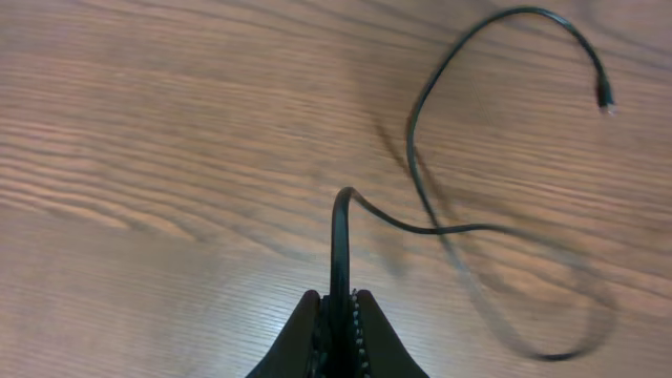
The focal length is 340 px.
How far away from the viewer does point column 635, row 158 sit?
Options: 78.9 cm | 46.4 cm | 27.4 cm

27.4 cm

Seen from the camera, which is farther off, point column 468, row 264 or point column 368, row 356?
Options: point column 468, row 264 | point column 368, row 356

point column 468, row 264

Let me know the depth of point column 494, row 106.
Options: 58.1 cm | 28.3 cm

28.3 cm

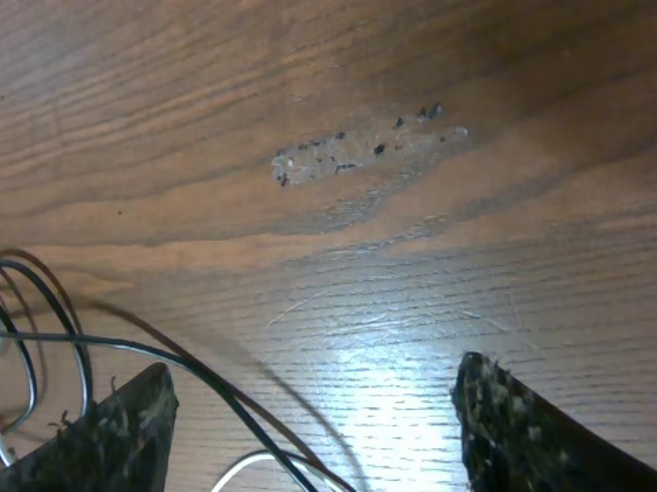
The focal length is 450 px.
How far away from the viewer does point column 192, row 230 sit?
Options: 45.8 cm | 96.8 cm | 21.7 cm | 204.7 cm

21.7 cm

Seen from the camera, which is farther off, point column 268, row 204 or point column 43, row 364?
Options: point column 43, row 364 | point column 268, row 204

point column 43, row 364

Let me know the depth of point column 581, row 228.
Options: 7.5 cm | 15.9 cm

15.9 cm

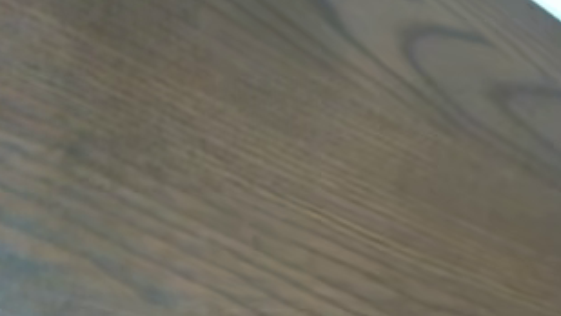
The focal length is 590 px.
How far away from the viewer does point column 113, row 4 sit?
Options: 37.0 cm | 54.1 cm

37.0 cm

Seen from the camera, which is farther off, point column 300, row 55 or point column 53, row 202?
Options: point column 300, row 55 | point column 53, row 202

point column 300, row 55

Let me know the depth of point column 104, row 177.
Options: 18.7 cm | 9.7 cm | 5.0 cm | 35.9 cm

35.9 cm

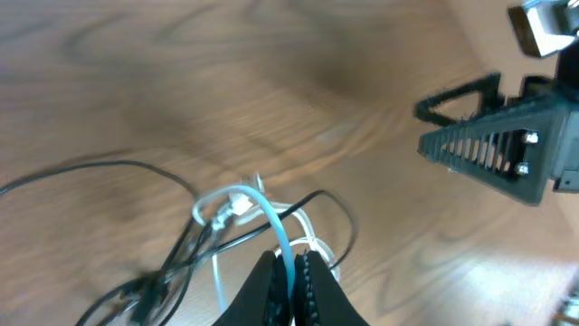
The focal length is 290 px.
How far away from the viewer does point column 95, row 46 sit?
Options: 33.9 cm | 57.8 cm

33.9 cm

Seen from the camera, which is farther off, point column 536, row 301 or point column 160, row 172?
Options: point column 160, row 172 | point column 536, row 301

point column 536, row 301

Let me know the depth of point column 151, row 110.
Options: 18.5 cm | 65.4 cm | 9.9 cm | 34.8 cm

34.8 cm

